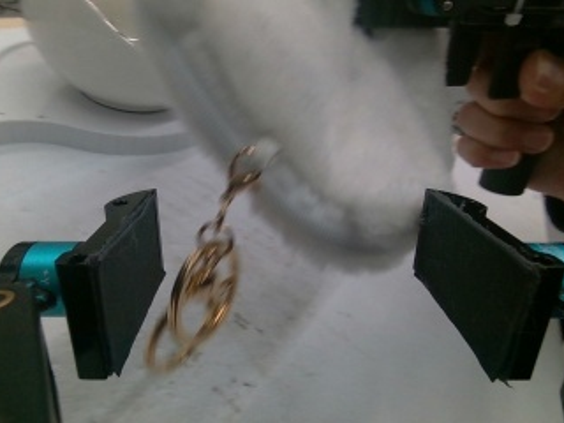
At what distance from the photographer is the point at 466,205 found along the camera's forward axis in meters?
0.097

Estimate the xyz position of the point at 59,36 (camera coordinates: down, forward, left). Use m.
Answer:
(-0.104, 0.214, 0.131)

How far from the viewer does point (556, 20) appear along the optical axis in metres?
0.156

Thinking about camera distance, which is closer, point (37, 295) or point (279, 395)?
point (37, 295)

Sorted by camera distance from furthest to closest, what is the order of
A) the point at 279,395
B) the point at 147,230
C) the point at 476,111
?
the point at 476,111, the point at 279,395, the point at 147,230

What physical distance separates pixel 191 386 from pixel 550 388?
201mm

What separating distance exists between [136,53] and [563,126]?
0.755 ft

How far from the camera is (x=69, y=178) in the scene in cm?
21.7

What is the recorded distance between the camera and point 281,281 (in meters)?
0.214

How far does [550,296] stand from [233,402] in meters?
0.123

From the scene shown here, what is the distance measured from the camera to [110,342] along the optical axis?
72mm

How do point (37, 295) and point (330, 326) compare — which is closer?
point (37, 295)

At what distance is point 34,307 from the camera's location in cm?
5.9

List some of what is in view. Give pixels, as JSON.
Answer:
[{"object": "gold key rings", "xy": [201, 291]}]

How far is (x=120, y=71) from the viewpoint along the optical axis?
0.225m

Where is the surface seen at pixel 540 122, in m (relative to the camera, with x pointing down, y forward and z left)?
(-0.043, 0.190, -0.123)

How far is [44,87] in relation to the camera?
0.840 feet

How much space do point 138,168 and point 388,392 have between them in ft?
0.643
